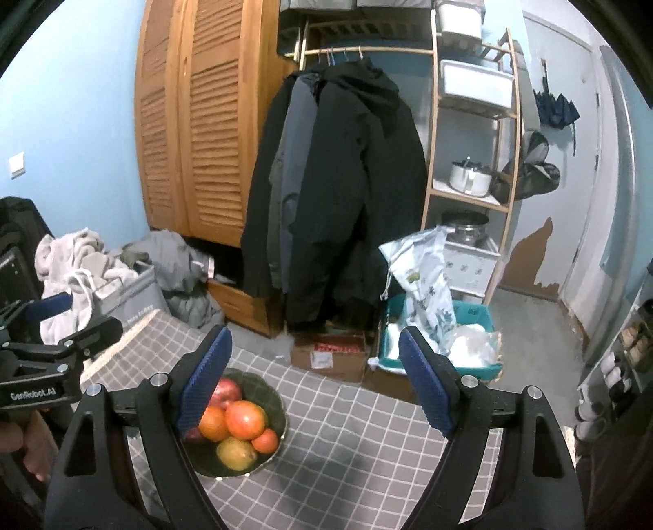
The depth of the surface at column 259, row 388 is 46.4 cm.
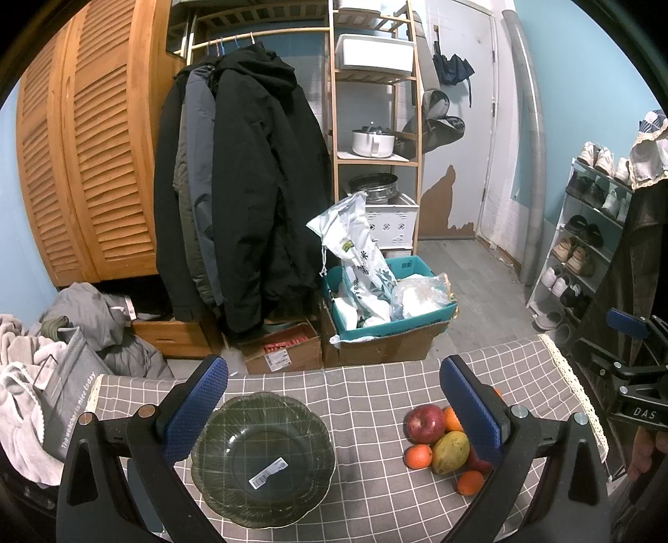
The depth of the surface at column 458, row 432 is 33.4 cm.
